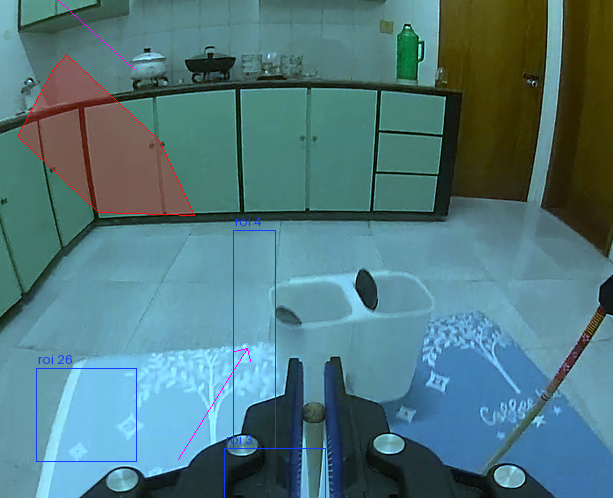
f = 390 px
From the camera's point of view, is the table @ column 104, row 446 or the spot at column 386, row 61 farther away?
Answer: the spot at column 386, row 61
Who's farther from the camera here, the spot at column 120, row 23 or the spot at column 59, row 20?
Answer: the spot at column 120, row 23
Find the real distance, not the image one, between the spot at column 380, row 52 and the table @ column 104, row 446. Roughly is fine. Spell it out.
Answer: two hundred fifty-four centimetres
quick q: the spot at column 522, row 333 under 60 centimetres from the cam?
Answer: no
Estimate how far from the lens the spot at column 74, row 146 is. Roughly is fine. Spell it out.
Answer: one hundred eighty-three centimetres
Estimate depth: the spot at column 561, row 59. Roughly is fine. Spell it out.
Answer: two hundred eleven centimetres
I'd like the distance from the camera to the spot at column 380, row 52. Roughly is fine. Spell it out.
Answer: two hundred twenty-seven centimetres
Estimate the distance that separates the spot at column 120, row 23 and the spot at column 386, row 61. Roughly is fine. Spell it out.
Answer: one hundred eighty-two centimetres
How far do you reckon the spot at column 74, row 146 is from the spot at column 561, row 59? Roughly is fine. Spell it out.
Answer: three hundred twenty-one centimetres
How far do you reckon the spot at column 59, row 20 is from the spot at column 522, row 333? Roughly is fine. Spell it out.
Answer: two hundred ninety-seven centimetres
